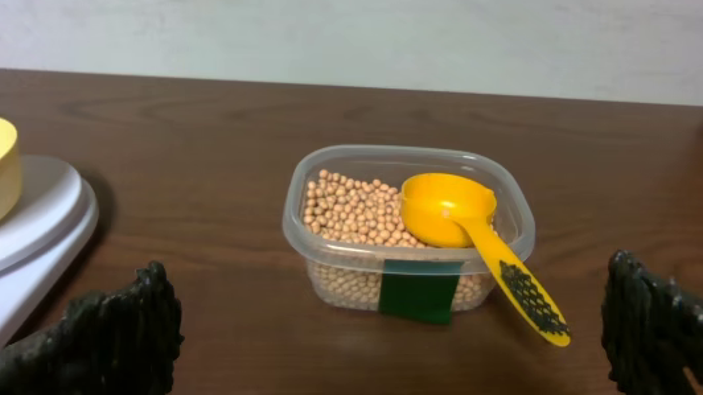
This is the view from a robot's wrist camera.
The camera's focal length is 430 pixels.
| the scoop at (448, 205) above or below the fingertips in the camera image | above |
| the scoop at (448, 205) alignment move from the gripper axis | right by 4.3 centimetres; down by 7.6 centimetres |
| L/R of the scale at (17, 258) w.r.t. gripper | left |
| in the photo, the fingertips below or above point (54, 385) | above |
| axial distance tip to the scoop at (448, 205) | 17.0 centimetres |
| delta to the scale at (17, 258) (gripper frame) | left by 22.9 centimetres; down by 9.8 centimetres; forward by 14.2 centimetres |
